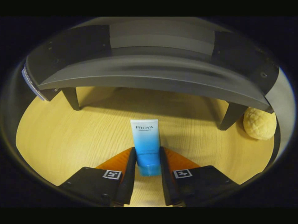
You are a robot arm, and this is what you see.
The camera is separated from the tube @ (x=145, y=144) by 12.7 cm.
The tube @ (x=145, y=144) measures 3.4 cm across.
